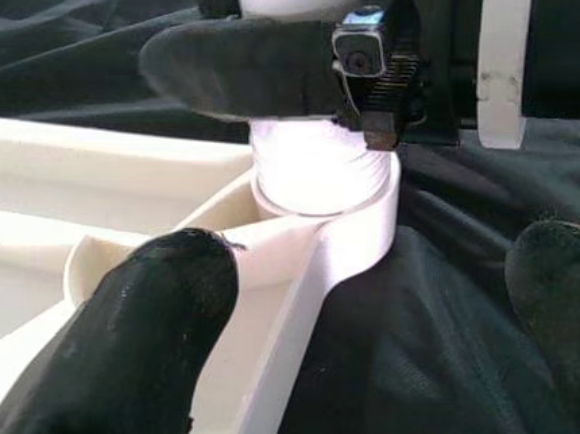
**Question:** What's the depth to the round socket at <364, 237>?
A: 22 centimeters
B: 76 centimeters
C: 41 centimeters
D: 12 centimeters
**Answer:** A: 22 centimeters

**Question:** how far away is pixel <27, 388> from the camera in this shot
A: 6 centimeters
B: 4 centimeters
**Answer:** A: 6 centimeters

**Question:** Depth of pixel <420, 10> from the viewer?
A: 18 centimeters
B: 12 centimeters
**Answer:** B: 12 centimeters

**Question:** camera to pixel <375, 332> distance pls
A: 36 centimeters
B: 13 centimeters
C: 60 centimeters
D: 22 centimeters
**Answer:** D: 22 centimeters

**Question:** nearer the camera? pixel <234, 74> or pixel <167, 396>
A: pixel <167, 396>
B: pixel <234, 74>
**Answer:** A: pixel <167, 396>

**Question:** Depth of pixel <200, 299> from the viewer?
A: 5 centimeters
B: 8 centimeters
**Answer:** B: 8 centimeters

**Question:** Now find how far pixel <167, 396> is from the round socket at <364, 237>.
A: 9 centimeters
B: 16 centimeters
**Answer:** B: 16 centimeters

